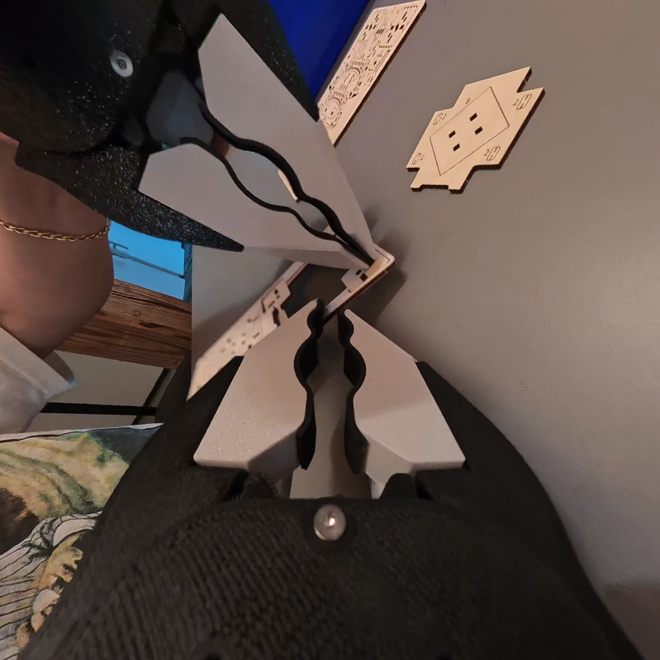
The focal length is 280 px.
The camera sees pixel (296, 120) at a depth of 0.104 meters.
In this image, the depth of pixel (505, 282) is roughly 0.108 meters.
Pixel (397, 453) has a depth from the camera of 0.065 meters.
The distance from the camera to pixel (375, 66) is 0.224 meters.
Relative to the camera, pixel (643, 515) sits at a depth of 0.069 meters.
The distance between the camera and pixel (90, 482) comes out to 0.277 meters.
The distance between the lens and pixel (401, 176) is 0.169 meters.
The distance of pixel (90, 482) from pixel (505, 282) is about 0.390 meters.
